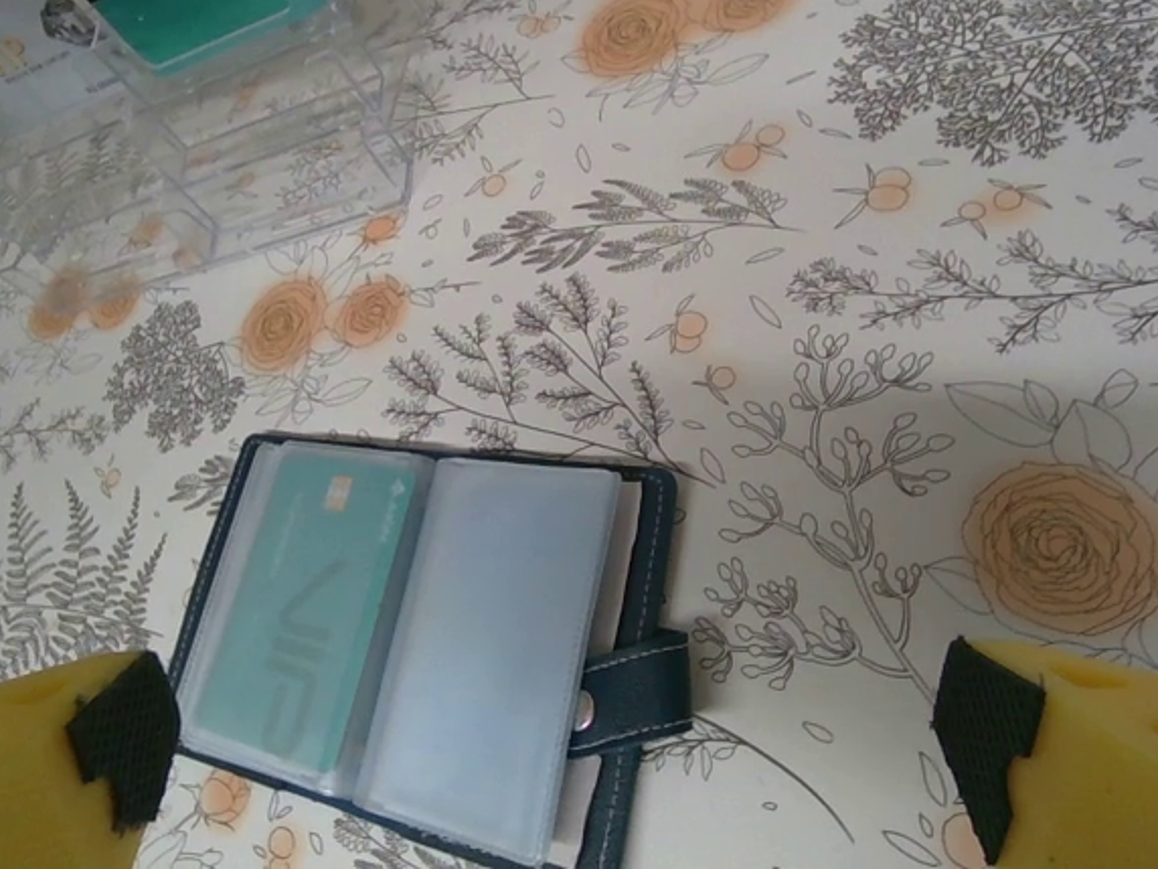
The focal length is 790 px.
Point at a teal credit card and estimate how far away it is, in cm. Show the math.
Location: (296, 645)
Edges: (264, 757), (346, 449)
Span in the image = √((346 − 264)² + (757 − 449)²) = 319 px
Actual span ≈ 9.1 cm
Distance = focal length × actual span / span in the image = 790 × 9.1 / 319 = 22.5 cm
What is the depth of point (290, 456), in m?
0.260
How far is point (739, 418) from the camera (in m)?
0.217
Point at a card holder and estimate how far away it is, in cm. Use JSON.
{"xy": [494, 817], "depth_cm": 18.6}
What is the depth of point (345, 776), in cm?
20.8
